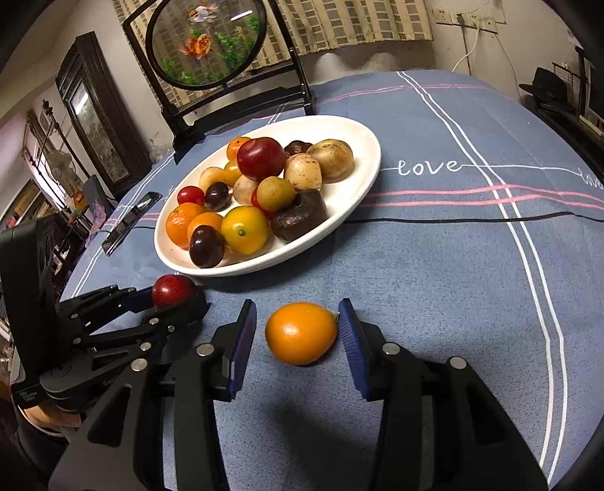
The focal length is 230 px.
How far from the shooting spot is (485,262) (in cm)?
11.5

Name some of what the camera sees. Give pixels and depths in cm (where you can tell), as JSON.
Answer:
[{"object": "plate", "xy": [362, 151], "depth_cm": 20.6}, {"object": "small orange fruit", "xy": [300, 334], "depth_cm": 10.6}, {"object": "black cable", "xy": [453, 220]}]

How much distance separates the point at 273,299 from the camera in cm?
15.8

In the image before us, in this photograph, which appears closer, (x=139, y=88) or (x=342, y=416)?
(x=342, y=416)

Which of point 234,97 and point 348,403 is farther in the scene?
point 234,97

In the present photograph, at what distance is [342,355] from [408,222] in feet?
0.345

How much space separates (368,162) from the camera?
189mm

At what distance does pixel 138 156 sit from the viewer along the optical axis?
4.004 ft

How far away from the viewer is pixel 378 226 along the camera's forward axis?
16.6 centimetres

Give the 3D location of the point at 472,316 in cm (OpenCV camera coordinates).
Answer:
(9.9, 4.0, 10.1)

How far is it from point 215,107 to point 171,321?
4.287 feet

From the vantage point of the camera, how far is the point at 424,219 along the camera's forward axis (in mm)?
155

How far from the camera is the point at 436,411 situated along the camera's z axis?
54mm

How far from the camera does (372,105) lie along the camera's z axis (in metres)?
0.317

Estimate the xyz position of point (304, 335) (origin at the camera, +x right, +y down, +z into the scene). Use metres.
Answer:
(0.002, 0.043, 0.106)

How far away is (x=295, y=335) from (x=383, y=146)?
0.733 ft

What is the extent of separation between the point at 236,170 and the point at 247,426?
232mm

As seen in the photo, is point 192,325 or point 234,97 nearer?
point 192,325
